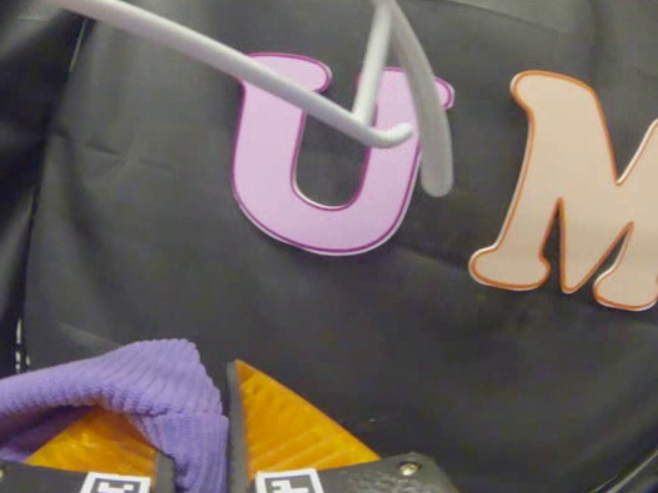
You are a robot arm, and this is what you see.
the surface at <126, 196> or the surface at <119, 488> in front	The surface at <119, 488>
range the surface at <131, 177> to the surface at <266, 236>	248 mm
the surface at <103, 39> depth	522 mm
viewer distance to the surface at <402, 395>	550 mm
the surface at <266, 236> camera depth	571 mm
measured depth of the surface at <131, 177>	574 mm
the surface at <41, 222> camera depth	579 mm
